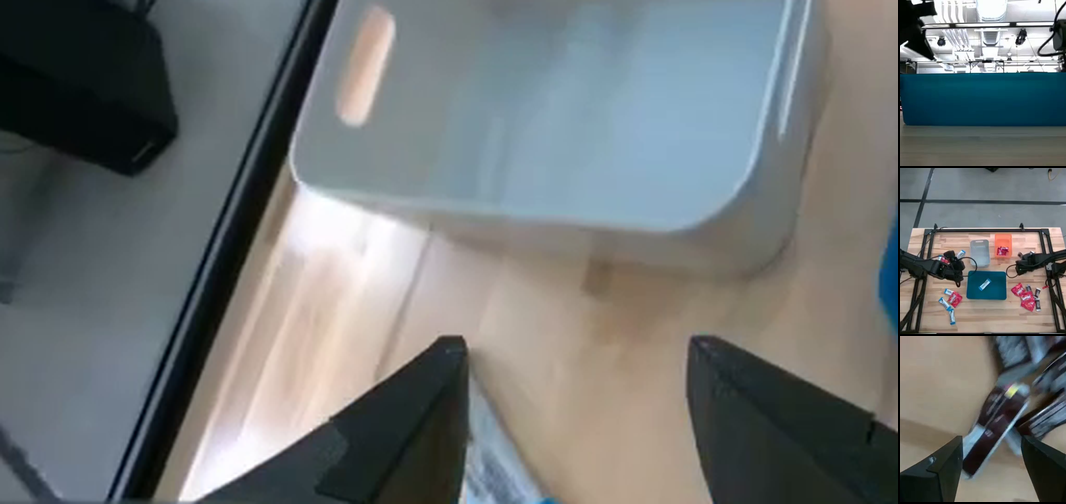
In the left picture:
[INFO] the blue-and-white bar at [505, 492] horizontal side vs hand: left
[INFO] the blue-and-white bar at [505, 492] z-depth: 26.1 centimetres
